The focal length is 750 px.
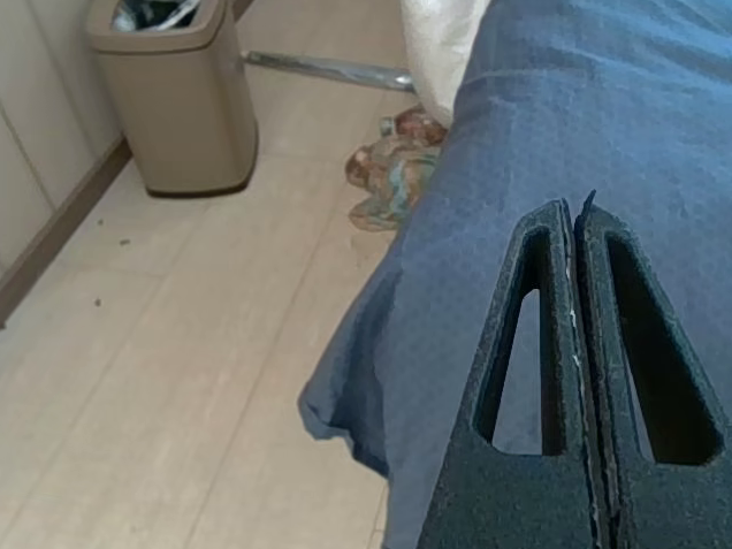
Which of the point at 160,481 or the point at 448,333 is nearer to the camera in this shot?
the point at 448,333

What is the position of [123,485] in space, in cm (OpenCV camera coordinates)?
(-27.7, 24.7, 94.7)

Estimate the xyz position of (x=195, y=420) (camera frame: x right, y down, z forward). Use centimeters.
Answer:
(-20.5, 18.1, 98.5)

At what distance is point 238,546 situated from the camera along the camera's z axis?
0.88 m

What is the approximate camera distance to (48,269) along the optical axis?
116.6cm

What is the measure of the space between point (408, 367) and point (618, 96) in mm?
199

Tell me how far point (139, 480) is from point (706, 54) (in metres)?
0.79

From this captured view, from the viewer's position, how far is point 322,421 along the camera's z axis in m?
0.48

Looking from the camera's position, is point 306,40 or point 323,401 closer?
point 323,401

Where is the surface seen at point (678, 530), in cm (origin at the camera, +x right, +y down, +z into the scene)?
(3.0, 2.5, 6.8)

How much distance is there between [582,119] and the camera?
41.0cm

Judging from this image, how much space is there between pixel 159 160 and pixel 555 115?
0.89 m

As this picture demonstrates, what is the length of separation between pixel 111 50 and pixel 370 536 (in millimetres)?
716

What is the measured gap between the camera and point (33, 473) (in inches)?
38.36

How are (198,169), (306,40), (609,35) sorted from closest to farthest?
(609,35) < (198,169) < (306,40)

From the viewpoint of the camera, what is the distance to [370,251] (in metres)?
1.15

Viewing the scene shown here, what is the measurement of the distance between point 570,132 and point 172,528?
702mm

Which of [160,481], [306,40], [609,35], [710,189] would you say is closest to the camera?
[710,189]

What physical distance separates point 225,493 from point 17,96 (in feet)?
1.98

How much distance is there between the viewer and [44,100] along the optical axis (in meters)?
1.14

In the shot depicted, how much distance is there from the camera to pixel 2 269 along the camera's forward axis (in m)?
1.13

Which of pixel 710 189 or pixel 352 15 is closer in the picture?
pixel 710 189

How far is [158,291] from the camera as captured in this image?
112.2 centimetres
